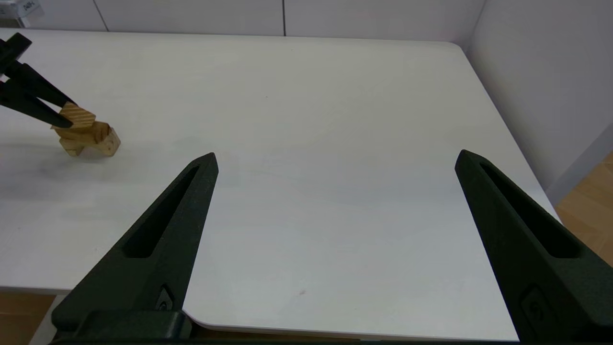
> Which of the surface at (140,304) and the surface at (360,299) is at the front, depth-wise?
surface at (140,304)
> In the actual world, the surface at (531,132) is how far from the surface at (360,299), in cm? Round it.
37
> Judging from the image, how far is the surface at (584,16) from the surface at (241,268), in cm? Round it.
49
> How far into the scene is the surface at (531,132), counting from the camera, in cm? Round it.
45
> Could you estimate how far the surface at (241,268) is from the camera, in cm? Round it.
31
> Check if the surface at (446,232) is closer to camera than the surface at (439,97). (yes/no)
yes
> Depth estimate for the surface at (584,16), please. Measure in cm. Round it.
37
